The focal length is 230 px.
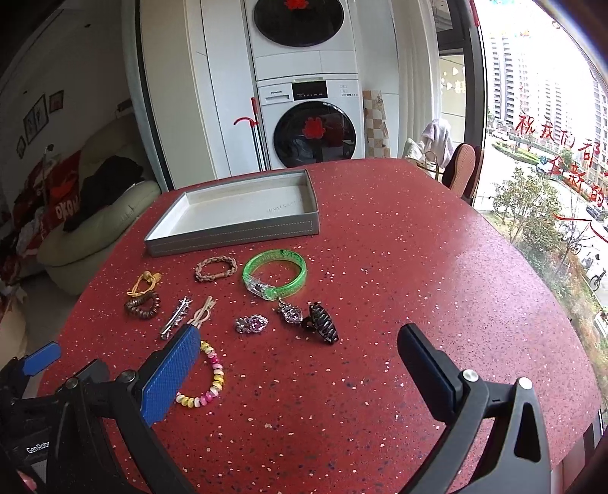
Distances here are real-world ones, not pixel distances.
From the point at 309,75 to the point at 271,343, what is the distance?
136.7cm

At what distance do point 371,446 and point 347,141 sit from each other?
1.46m

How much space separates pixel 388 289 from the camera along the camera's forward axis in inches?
9.44

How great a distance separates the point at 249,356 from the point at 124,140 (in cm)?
172.8

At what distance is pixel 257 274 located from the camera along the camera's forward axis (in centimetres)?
28.6

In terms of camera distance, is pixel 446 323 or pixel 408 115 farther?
pixel 408 115

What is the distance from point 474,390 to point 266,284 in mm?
217

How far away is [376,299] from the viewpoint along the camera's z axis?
233 millimetres

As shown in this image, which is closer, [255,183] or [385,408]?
[385,408]

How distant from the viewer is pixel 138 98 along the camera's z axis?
2.537 ft

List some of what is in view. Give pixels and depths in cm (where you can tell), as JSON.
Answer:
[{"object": "pink-yellow bead bracelet", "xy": [207, 384]}, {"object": "green bangle", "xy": [274, 274]}, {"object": "empty grey tray", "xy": [236, 230], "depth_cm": 32.6}, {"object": "chair", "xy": [462, 171], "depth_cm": 68.6}]

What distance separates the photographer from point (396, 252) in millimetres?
286

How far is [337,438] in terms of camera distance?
0.13 meters

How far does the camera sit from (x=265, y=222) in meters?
0.32

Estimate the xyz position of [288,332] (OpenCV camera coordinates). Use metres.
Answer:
(-0.009, 0.069, 0.216)

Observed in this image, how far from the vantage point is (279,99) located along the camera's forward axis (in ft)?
3.60

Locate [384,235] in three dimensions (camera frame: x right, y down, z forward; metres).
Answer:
(0.125, -0.036, 0.320)

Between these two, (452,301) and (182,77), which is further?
(182,77)
